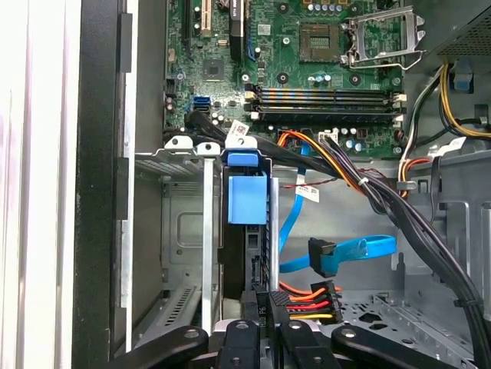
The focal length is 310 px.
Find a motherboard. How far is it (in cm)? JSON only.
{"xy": [307, 54], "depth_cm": 31.2}
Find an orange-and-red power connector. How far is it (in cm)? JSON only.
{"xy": [329, 302], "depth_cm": 17.7}
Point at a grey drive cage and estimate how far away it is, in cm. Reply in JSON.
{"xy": [188, 231], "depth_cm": 31.9}
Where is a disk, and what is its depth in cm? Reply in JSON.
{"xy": [248, 201], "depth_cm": 16.5}
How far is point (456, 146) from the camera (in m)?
0.236
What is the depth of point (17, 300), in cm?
31.8
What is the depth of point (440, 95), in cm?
29.3
